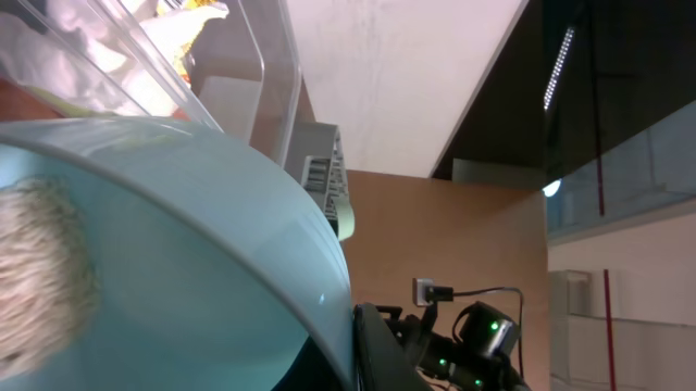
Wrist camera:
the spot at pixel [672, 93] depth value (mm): 761
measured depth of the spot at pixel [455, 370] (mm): 498
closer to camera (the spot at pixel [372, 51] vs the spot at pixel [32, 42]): spot at pixel [32, 42]
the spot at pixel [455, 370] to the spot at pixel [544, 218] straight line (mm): 872
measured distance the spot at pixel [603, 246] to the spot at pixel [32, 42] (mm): 2332
